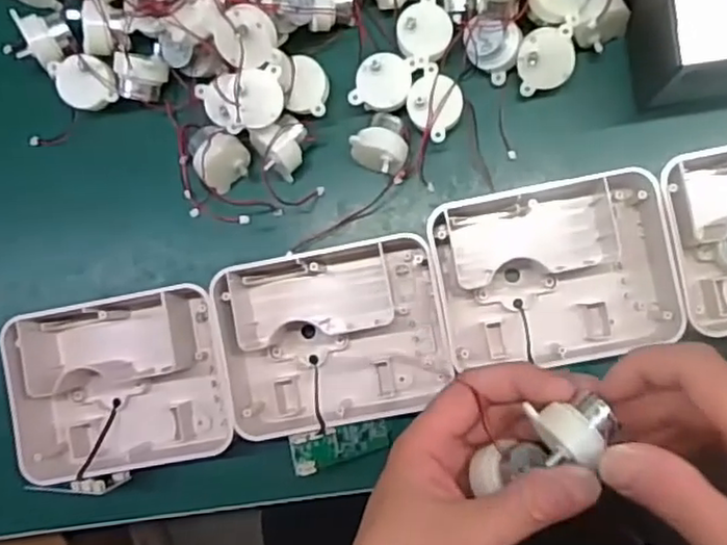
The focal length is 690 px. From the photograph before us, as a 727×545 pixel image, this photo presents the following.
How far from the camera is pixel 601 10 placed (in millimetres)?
379

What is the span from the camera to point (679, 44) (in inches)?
12.93

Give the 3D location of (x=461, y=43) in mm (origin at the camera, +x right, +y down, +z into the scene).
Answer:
(58, -136, 408)

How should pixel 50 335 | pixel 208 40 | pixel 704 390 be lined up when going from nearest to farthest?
1. pixel 704 390
2. pixel 208 40
3. pixel 50 335

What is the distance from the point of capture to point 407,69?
0.403 meters

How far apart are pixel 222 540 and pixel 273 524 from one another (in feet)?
2.620

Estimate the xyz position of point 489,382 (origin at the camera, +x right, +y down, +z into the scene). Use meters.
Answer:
(0.055, 0.048, 0.302)

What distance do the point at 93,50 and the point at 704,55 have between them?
34.4 centimetres

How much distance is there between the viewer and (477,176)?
1.384ft

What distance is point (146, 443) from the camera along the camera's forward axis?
0.431 metres

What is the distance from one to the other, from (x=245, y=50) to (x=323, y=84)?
0.054m

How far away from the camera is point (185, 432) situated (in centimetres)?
42.4

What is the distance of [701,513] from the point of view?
0.235m

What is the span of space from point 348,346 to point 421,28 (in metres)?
0.192

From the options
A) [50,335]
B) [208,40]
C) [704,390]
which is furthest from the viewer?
[50,335]

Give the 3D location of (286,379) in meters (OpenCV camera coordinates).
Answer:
(-0.046, 0.064, 0.419)

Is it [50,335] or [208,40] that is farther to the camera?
[50,335]

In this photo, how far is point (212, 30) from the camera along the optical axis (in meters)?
0.385

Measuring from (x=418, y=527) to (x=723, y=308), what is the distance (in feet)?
0.726

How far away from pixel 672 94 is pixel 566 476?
0.217 m

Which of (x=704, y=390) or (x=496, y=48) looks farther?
(x=496, y=48)

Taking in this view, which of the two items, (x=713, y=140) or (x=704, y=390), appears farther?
(x=713, y=140)

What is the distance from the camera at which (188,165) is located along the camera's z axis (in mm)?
431
